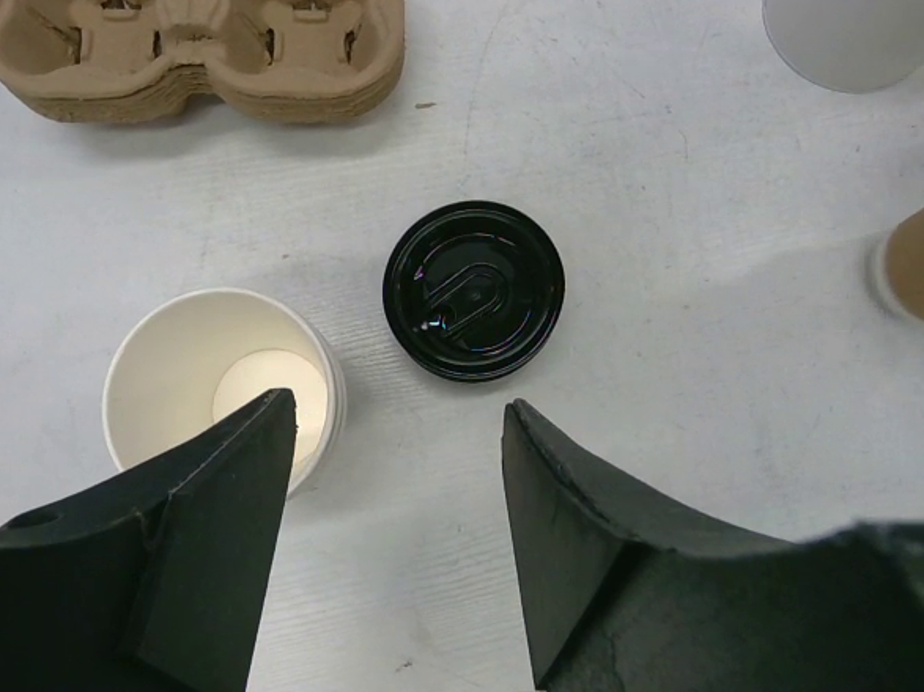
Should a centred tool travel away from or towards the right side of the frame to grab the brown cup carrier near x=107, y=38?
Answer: away from
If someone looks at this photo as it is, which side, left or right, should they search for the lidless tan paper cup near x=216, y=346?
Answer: left
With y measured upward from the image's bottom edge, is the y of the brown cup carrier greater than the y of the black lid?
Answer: yes
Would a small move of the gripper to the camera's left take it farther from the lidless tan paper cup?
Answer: no
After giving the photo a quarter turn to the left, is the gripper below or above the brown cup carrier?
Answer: above
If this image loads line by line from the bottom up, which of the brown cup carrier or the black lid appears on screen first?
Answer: the black lid
